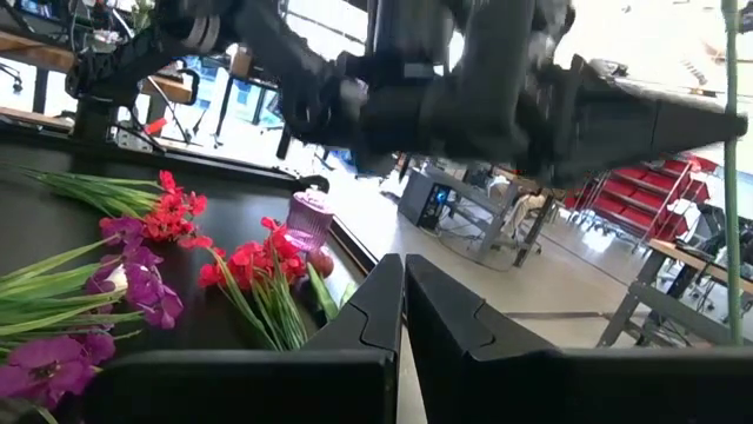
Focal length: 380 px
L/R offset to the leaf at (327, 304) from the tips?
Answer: left: 6.2 centimetres
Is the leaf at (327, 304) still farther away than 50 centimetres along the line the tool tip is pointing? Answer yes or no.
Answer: no
